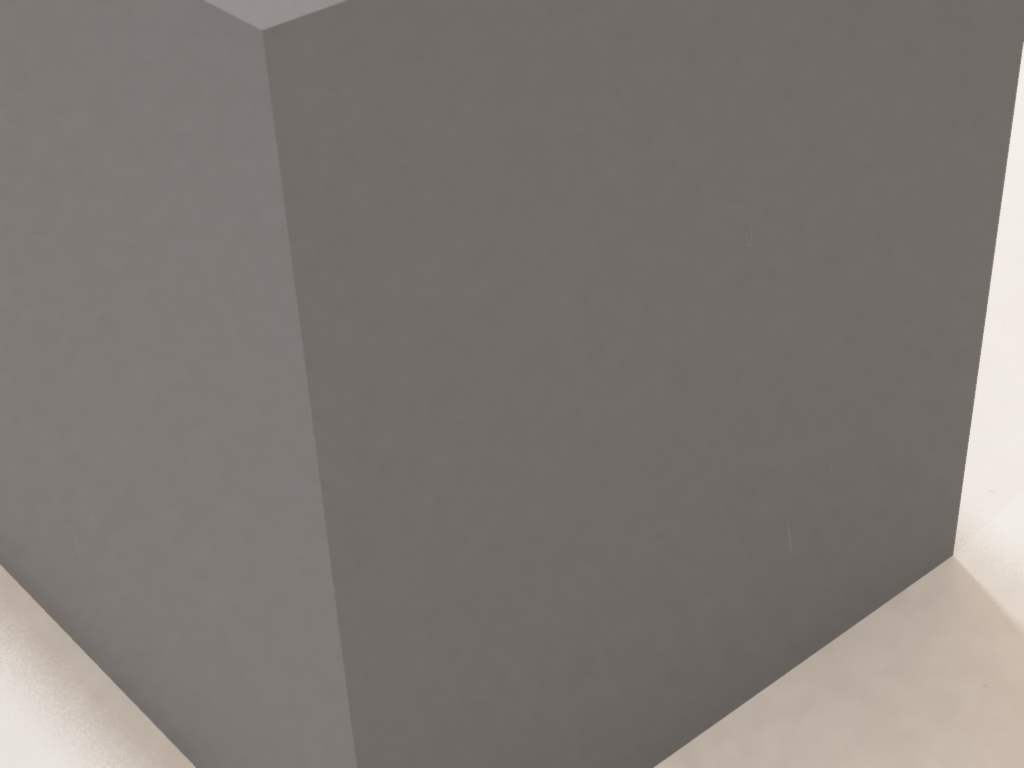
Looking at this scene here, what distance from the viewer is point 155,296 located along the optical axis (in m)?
0.34

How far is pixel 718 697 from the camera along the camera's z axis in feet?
1.44

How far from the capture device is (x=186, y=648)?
406 mm

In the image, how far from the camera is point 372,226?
0.965ft

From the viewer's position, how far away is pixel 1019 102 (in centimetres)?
71.8

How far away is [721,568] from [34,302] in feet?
0.55

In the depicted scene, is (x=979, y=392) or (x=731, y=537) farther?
(x=979, y=392)

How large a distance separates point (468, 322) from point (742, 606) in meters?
0.14

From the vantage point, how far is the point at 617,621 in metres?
0.39

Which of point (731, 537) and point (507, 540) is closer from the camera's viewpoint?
point (507, 540)

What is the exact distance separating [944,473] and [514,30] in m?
0.22

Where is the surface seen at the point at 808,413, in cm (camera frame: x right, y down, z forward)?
(6.9, 0.7, 41.0)

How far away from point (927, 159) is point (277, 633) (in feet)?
0.59

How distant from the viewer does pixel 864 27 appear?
361 mm

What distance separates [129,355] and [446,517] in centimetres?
7.5

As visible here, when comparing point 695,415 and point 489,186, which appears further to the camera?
point 695,415

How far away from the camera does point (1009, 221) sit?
64.1cm

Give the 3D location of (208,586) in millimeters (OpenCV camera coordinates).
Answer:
(-65, 43, 378)

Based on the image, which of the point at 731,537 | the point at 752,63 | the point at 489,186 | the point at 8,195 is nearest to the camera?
the point at 489,186

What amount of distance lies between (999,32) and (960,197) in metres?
0.04

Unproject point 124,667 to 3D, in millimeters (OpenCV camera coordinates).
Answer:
(-99, 73, 451)

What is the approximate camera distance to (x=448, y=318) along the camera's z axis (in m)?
0.32

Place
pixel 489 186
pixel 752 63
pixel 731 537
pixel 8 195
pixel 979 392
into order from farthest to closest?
1. pixel 979 392
2. pixel 731 537
3. pixel 8 195
4. pixel 752 63
5. pixel 489 186
